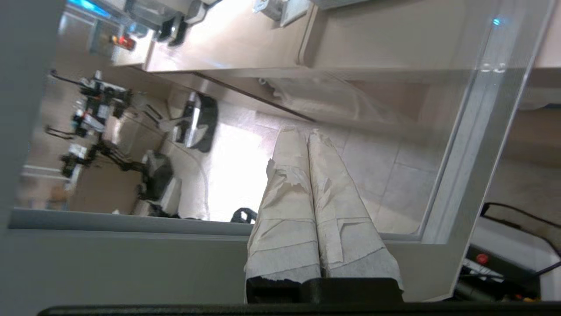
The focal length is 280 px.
the depth at the spot at x=538, y=65 (centimetres)? Number only. Answer: 32.1
Estimate the real-world distance between the spot at x=252, y=34 and the spot at x=406, y=27. (in centimetres) Number only. Answer: 54.7
Between the spot at x=275, y=22 and the spot at x=450, y=12, what's the distance (centimetres)? Number only. Answer: 48.5
depth of the spot at x=406, y=27
(in centimetres) Number only. Answer: 46.2
Which is the more distant of the spot at x=275, y=22 and the spot at x=450, y=12? Answer: spot at x=275, y=22
i need the depth for the spot at x=459, y=75
(in centimetres) Number only. Answer: 39.9
Is the spot at x=489, y=19 at less than 80 cm from the camera? (yes/no) Answer: yes
From where this photo was taken, how far away is the spot at x=252, y=34 (centimetres)? Number only. Answer: 88.9
